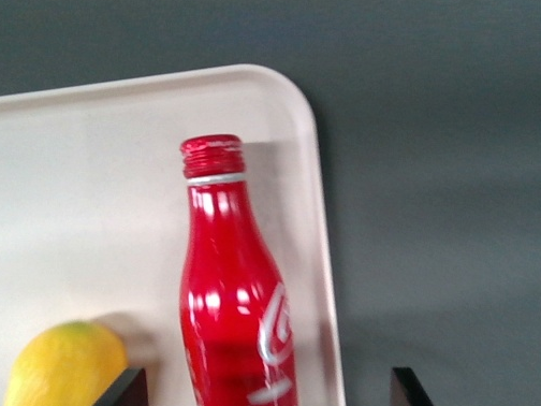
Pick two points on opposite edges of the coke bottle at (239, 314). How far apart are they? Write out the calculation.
True span ≈ 4.6 cm
Edges: (180, 323), (289, 308)
Span in the image = sqrt((289 - 180)^2 + (323 - 308)^2) = 110 px
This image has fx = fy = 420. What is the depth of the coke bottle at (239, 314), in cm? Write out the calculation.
Depth = focal length * true span / span in the image = 420 * 4.6 / 110 = 17.6 cm
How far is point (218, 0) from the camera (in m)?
0.209
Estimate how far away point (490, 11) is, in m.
0.207
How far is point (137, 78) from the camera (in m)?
0.213
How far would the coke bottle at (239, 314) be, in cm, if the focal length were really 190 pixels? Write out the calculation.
Depth = focal length * true span / span in the image = 190 * 4.6 / 110 = 7.9 cm
